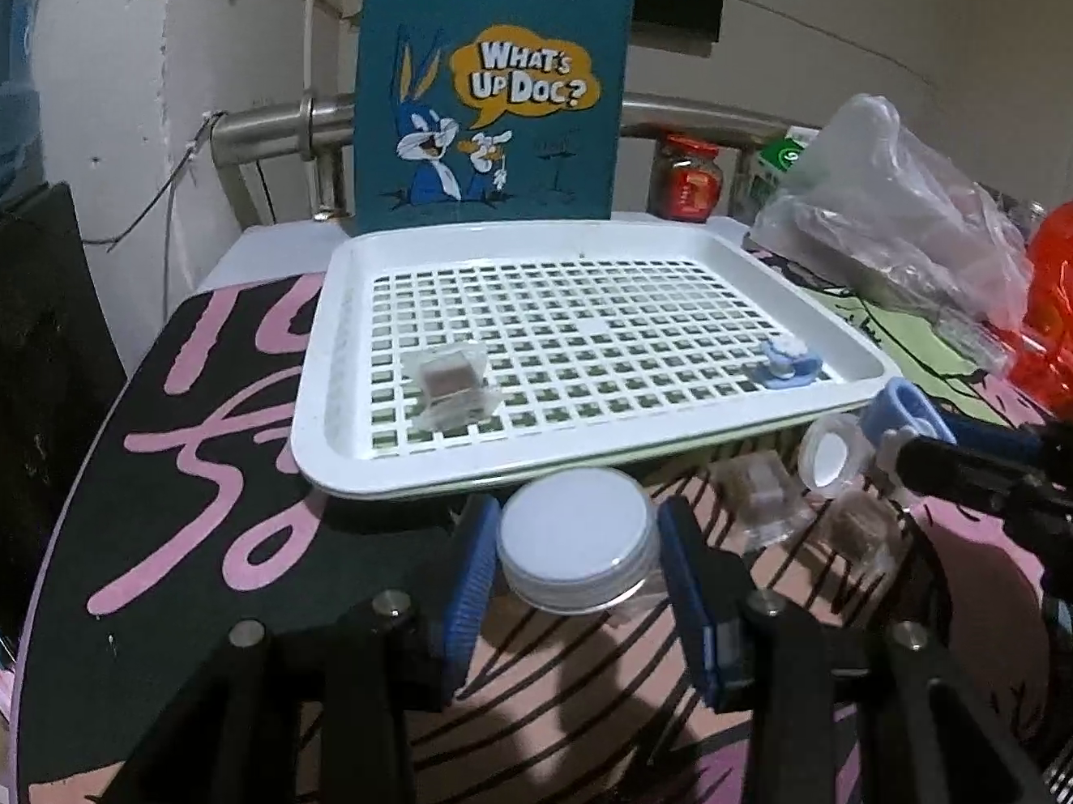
(1) Horizontal direction for moving the white slotted tray located at 327,432 to the teal cartoon tote bag located at 497,92? (left/right)
Solution: right
(2) Is the white lid less than 8 centimeters in width? Yes or no?
Solution: yes
(3) In the image, is the white lid up or down from the brown cube located at 450,384?
Solution: down
(4) Direction check: does moving the white slotted tray located at 327,432 to the white lid mean going left or right in the image?
Solution: right
